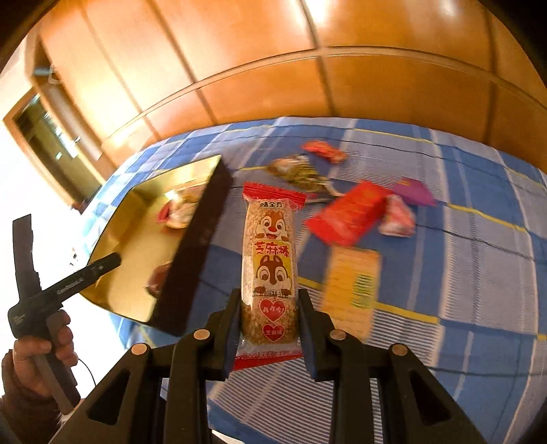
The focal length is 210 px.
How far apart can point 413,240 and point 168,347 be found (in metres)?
0.241

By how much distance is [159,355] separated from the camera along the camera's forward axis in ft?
0.218

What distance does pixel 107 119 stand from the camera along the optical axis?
77.4cm

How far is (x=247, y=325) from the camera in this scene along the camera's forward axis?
96 millimetres

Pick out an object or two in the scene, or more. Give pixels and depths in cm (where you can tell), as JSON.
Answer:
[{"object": "red packet", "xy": [349, 212], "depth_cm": 22.6}, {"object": "purple pouch", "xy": [412, 191], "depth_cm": 19.3}, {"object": "gold tin", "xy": [137, 246], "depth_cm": 34.6}, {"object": "squirrel wrapper", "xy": [269, 260], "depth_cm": 11.0}, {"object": "blue plaid cloth", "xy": [479, 273]}, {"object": "cracker pack", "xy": [352, 283], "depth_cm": 17.3}]

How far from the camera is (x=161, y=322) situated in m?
0.184

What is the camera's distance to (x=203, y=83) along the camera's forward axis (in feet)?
1.542

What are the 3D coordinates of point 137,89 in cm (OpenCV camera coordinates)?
(-51.7, -58.4, 54.7)

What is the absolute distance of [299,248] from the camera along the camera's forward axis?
23.4 cm

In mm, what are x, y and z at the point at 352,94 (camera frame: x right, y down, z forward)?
(180, -312, 350)

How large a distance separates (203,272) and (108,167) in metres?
2.706

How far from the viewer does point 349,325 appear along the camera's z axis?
0.153 m

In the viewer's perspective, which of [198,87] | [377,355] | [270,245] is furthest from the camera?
[198,87]

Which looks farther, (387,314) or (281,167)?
(281,167)

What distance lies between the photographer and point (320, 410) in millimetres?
128

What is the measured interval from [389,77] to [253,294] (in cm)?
45.9

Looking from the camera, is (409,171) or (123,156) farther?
(123,156)

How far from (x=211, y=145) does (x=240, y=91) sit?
0.575 ft
